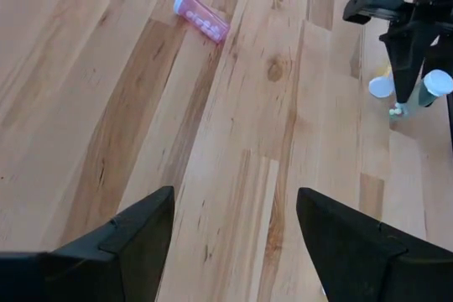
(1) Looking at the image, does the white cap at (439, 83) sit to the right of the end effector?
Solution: yes
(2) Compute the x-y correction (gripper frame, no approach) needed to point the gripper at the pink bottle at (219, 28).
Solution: 0.8 centimetres left; 8.3 centimetres up
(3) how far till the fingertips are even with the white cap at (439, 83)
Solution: about 17.9 centimetres
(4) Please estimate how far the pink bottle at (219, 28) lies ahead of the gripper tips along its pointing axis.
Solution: about 23.4 centimetres
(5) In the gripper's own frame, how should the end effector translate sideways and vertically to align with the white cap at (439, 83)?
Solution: 21.0 centimetres right; 2.9 centimetres up
